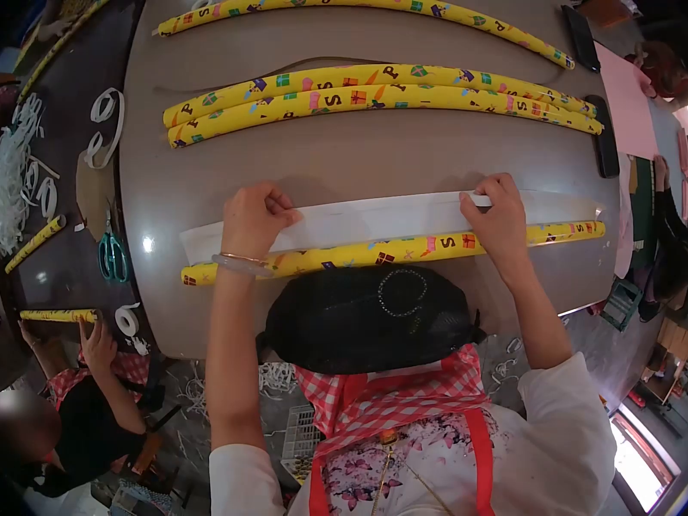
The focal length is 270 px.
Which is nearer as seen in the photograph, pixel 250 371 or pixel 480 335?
pixel 250 371

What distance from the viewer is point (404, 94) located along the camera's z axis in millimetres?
265

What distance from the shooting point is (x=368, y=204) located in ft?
1.04

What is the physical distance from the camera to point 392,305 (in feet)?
1.03

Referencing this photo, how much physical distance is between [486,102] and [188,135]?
39.0cm

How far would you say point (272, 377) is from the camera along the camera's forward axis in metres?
1.28

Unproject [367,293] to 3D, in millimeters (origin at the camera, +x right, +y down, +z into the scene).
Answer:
(28, 42, 313)

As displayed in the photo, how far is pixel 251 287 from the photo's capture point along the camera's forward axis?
0.24m

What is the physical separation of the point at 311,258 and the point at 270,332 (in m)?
0.12

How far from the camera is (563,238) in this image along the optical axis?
303mm

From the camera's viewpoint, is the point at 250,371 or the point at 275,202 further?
the point at 275,202

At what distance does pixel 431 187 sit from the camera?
1.042 feet

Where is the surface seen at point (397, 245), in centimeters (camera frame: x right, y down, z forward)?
(6.3, -1.5, 31.2)

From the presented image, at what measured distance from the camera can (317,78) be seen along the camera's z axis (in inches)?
10.15

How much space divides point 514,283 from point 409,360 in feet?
0.54

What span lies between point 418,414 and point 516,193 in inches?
11.24

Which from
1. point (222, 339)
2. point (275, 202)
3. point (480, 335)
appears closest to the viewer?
point (222, 339)

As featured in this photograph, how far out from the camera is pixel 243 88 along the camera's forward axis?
256 millimetres

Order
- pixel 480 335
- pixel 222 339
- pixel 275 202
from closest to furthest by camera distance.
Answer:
1. pixel 222 339
2. pixel 275 202
3. pixel 480 335

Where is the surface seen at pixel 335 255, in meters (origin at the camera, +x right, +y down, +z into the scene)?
(-0.010, -0.003, 0.311)

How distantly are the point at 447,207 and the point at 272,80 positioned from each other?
0.913 ft

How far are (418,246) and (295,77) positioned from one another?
0.25m

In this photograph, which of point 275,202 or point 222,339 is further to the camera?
point 275,202
